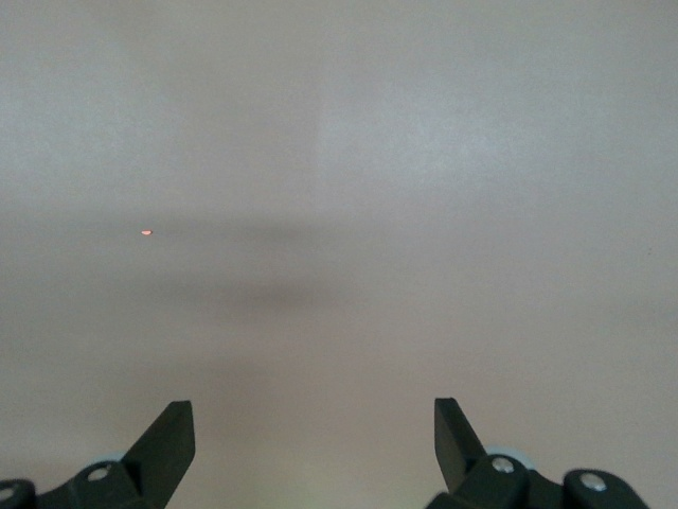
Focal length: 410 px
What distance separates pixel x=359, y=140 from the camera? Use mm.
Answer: 556 mm
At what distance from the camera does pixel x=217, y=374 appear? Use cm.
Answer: 63.2 cm
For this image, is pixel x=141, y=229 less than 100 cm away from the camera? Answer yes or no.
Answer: yes
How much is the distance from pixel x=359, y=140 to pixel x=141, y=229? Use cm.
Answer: 33.9 cm
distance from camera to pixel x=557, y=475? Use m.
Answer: 0.638 m
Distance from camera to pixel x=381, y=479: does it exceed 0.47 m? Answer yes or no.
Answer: yes
